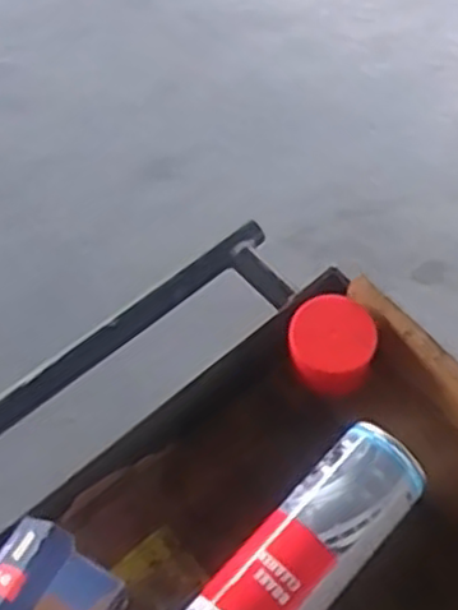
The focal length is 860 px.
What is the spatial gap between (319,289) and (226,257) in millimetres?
94

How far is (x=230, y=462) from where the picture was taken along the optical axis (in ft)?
2.18

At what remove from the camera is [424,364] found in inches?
25.46

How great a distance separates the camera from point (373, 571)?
0.61 metres

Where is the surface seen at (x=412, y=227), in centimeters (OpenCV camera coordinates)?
(37.7, -15.9, 174.7)

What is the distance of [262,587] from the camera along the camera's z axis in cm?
56.0

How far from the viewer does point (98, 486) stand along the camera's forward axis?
0.64 meters

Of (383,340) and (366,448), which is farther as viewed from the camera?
(383,340)

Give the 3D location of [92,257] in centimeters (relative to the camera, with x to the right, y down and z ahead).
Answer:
(-26.7, -9.5, 168.3)

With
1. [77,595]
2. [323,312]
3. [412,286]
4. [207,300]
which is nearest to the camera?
[77,595]

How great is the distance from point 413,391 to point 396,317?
0.06 m

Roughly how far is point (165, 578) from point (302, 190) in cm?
122.2

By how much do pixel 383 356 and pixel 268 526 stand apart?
0.17m

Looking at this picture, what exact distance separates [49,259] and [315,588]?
3.997 feet

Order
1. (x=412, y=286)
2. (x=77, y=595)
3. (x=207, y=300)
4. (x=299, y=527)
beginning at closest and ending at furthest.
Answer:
1. (x=77, y=595)
2. (x=299, y=527)
3. (x=207, y=300)
4. (x=412, y=286)

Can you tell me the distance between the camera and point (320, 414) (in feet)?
2.22

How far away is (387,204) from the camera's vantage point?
5.788ft

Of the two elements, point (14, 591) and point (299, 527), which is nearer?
point (14, 591)

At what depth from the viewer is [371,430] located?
613 millimetres

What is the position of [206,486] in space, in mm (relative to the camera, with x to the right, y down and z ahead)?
(-17, 136, 655)

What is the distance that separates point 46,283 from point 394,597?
3.916ft

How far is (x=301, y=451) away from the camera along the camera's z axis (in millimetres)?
673
